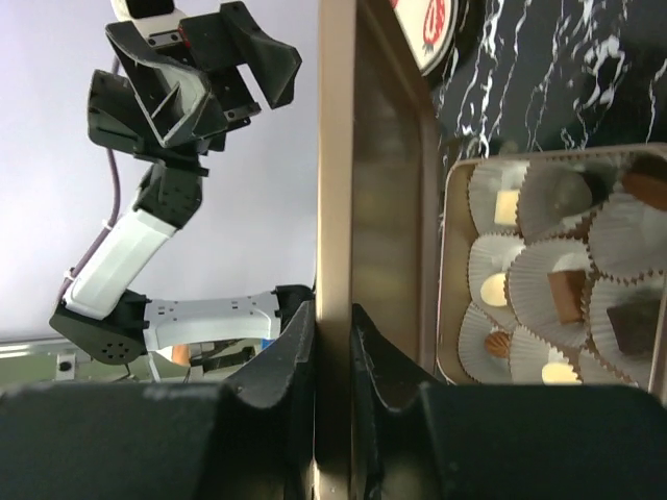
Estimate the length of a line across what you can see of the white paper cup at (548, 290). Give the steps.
Real size ≈ 7.0 cm
Endpoints: (545, 338), (552, 240)
Apparent size = √((552 - 545)² + (338 - 240)²) = 98 px
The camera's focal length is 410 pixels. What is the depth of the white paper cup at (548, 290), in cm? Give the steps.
Distance from the camera = focal length × real size / apparent size = 410 × 7.0 / 98 = 29.3 cm
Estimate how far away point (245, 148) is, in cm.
80.4
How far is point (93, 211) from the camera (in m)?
0.791
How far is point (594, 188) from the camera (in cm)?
24.8
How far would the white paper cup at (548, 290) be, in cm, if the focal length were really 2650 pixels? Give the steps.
Distance from the camera = focal length × real size / apparent size = 2650 × 7.0 / 98 = 189.3 cm
